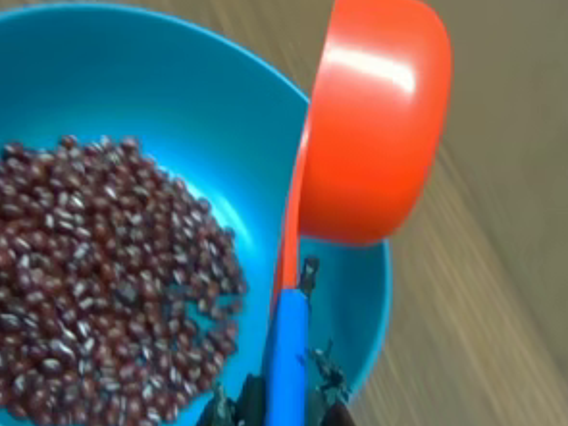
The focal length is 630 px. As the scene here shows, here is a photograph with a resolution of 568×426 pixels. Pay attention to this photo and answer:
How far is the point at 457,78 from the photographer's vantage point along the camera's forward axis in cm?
46.5

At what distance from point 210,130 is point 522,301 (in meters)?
0.27

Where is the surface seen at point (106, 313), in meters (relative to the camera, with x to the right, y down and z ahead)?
(-0.064, 0.036, 0.227)

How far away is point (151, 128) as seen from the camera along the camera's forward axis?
10.57 inches

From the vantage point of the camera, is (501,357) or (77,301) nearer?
(77,301)

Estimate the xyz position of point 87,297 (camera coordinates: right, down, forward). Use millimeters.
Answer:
(-70, 30, 225)

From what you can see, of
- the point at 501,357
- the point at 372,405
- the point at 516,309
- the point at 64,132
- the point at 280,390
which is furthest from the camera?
the point at 516,309

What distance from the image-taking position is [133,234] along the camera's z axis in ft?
0.81

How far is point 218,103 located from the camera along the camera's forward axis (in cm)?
26.0

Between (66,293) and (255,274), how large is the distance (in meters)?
0.08

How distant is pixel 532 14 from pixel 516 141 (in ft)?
0.28

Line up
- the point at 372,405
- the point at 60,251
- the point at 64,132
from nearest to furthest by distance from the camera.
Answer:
the point at 60,251 → the point at 64,132 → the point at 372,405

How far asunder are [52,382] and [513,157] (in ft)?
1.10

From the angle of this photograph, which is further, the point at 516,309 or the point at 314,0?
the point at 314,0

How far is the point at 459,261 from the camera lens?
1.355 feet

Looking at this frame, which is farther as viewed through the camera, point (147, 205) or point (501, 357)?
point (501, 357)

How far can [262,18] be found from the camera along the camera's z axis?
44.9cm

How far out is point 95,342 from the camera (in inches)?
8.64

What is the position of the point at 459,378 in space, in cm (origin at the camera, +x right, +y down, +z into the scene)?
(10.1, 9.5, 35.9)

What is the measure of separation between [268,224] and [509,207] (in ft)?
0.76

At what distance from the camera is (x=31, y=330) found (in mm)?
213

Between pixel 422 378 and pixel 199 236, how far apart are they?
159mm

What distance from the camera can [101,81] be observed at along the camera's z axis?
0.819 feet
